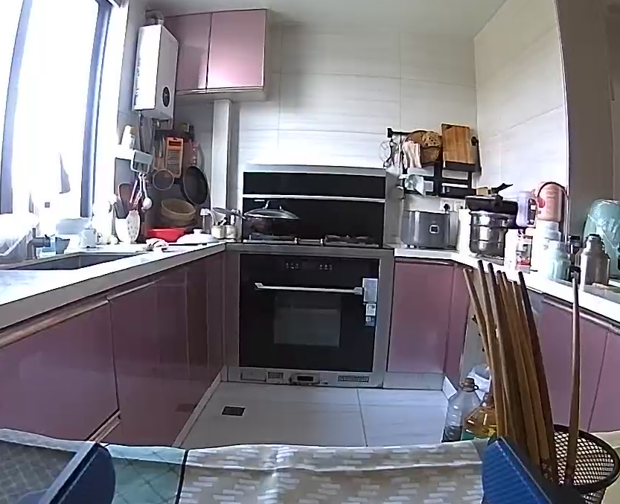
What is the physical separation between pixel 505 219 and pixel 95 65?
226.1cm

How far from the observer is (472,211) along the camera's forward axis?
2.224 meters

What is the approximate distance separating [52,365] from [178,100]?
238.9 centimetres

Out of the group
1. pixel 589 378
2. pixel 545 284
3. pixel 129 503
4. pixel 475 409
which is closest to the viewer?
pixel 129 503

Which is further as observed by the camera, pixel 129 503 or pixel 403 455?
pixel 403 455

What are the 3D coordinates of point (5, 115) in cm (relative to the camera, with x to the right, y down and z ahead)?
(-116.5, -57.3, 144.6)

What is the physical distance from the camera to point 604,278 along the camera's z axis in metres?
1.255

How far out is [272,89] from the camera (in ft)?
9.557

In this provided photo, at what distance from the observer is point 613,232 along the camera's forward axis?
146.6 centimetres

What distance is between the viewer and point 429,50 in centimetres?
286.7

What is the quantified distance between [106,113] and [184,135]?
68.5 centimetres

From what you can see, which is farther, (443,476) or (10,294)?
(10,294)

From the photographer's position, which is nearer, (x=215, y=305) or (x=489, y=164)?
(x=215, y=305)

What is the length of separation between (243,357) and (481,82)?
7.584 ft

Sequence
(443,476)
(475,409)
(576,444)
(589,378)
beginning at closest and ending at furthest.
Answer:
1. (576,444)
2. (443,476)
3. (589,378)
4. (475,409)

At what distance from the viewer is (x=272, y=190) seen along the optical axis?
282.7cm

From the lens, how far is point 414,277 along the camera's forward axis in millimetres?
2415

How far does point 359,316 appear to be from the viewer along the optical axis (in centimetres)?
244.6

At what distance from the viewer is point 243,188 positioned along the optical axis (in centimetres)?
284.6

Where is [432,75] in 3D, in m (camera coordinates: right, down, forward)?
(0.821, -1.213, 2.883)

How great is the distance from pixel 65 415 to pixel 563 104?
6.827 feet

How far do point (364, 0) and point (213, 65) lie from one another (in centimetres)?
99.7

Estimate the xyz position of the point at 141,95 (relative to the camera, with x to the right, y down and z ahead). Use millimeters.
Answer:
(-921, -895, 2342)
